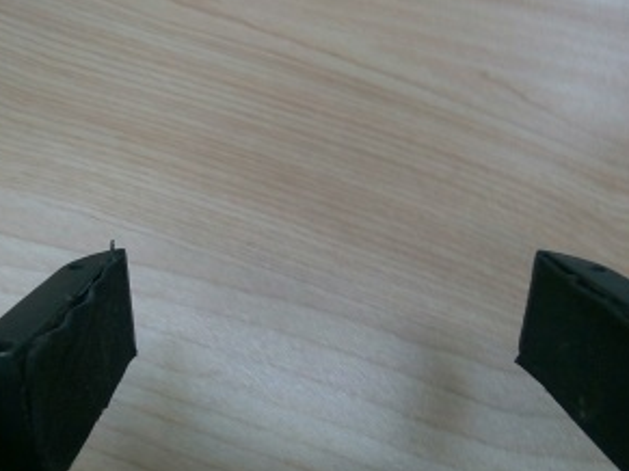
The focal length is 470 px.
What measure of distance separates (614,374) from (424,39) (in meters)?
0.136

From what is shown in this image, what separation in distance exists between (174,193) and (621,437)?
11.6 cm

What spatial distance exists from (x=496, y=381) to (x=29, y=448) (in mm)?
107

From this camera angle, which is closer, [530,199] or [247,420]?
[247,420]

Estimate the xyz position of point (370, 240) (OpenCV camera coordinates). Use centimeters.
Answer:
(1.6, 0.2, 13.6)

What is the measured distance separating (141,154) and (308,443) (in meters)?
0.095

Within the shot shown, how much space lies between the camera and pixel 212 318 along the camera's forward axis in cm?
12.2

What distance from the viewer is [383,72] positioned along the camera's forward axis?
16.4cm

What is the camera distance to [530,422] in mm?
121

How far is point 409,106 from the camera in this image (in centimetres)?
15.9

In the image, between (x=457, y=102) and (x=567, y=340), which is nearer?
(x=567, y=340)

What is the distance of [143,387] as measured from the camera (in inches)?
4.44

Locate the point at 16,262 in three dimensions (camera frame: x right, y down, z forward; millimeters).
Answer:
(-81, 7, 123)

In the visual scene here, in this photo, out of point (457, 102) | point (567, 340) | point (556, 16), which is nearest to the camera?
point (567, 340)

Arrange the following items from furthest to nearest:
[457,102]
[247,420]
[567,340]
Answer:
[457,102] > [247,420] > [567,340]

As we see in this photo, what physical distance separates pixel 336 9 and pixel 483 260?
0.349ft

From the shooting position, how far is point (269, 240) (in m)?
0.133

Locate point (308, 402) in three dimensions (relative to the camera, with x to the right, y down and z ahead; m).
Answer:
(-0.002, 0.042, 0.116)

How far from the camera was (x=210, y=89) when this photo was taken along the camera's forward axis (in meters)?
0.154

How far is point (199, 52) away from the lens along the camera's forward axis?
16.0 centimetres

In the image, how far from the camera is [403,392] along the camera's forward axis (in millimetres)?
120

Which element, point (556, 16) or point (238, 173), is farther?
point (556, 16)

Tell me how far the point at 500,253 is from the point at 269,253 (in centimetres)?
6.7
